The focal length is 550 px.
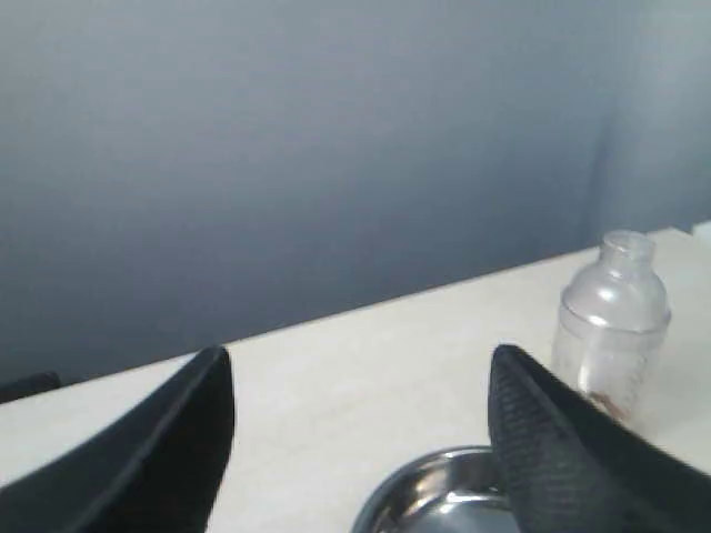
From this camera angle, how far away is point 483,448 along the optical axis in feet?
1.573

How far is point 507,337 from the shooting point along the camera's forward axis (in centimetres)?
70.0
